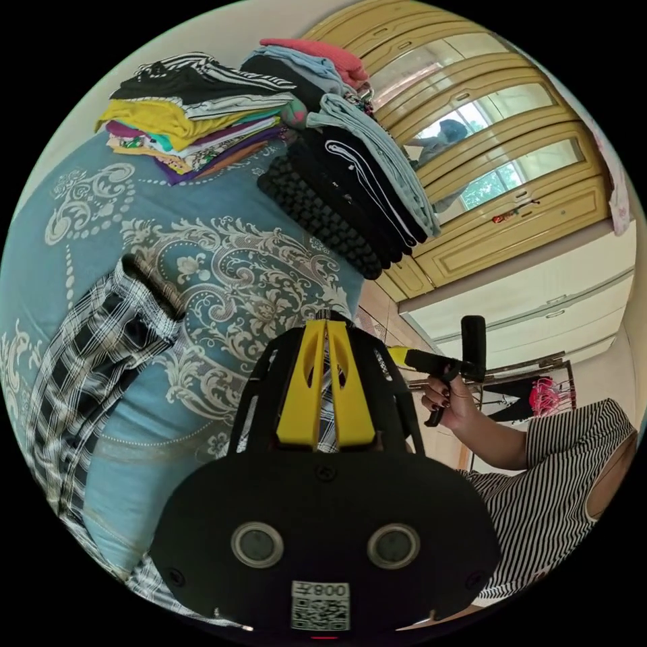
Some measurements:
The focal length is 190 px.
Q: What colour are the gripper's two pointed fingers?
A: Yellow
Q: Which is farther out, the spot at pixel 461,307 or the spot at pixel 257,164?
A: The spot at pixel 461,307
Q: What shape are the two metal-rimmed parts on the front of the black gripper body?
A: Round
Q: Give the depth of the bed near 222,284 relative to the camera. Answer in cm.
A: 33.6 cm
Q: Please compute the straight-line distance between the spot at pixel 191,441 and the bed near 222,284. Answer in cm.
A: 29.7 cm
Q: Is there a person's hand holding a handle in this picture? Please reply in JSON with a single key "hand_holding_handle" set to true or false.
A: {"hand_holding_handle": true}
